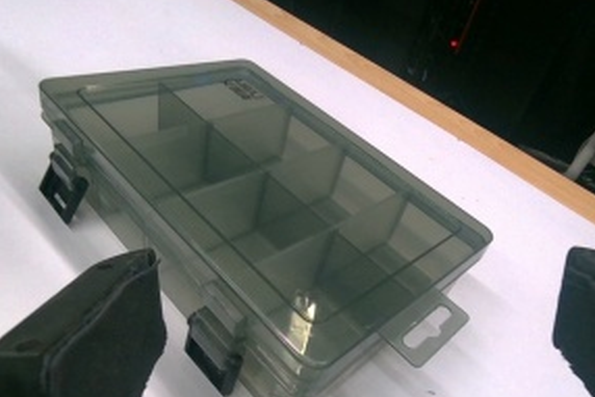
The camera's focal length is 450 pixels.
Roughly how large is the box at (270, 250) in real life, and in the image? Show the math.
Physical size ≈ 21.6 cm
Opposite edges: (39, 88), (428, 361)
Size in the image = √((428 − 39)² + (361 − 88)²) = 475 px
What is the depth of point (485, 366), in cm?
22.4
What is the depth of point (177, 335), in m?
0.195
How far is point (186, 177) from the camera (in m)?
0.257
